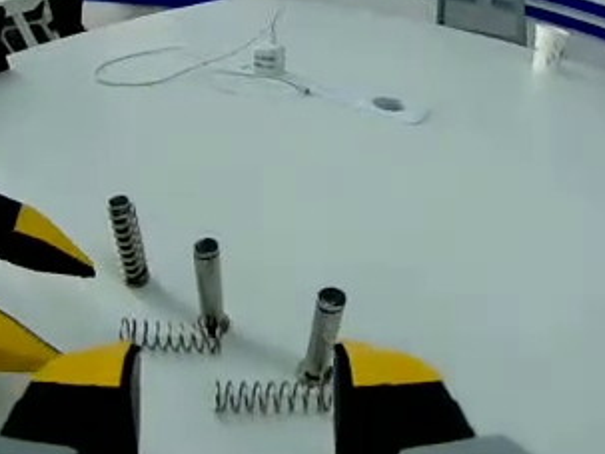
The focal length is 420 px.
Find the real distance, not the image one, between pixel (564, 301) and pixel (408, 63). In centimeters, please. About 49.5 cm
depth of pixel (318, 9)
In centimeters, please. About 96.6 cm
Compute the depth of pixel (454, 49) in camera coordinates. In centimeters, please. About 73.0 cm
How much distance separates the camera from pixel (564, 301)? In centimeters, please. About 23.8 cm
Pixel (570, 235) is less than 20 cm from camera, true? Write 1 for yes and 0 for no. 0
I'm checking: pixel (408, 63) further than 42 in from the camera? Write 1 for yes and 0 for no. 0
